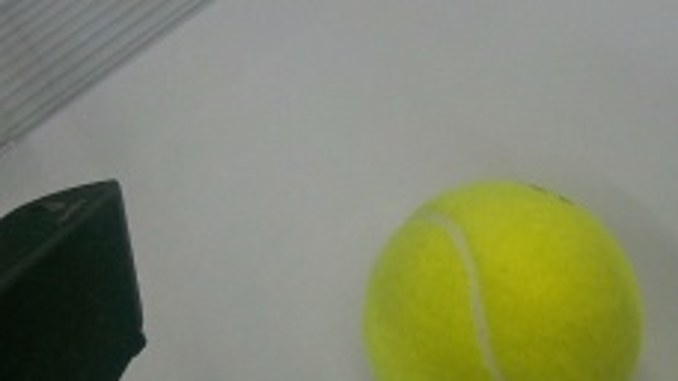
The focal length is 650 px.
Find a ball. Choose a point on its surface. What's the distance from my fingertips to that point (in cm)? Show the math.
Where the fingertips would meet: at (459, 263), depth ≈ 11.2 cm
Ball: at (504, 302), depth ≈ 12.8 cm
Forward = object depth - fingertip depth = 12.8 - 11.2 = 1.6 cm
Right of the fingertips ≈ 1.0 cm
Down from the fingertips ≈ 0.9 cm
Straight-line distance = √(forward² + right² + down²) = √(1.6² + 1.0² + 0.9²) = 2.1 cm
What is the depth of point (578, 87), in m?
0.226
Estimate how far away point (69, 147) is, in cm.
27.2
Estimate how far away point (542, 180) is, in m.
0.212
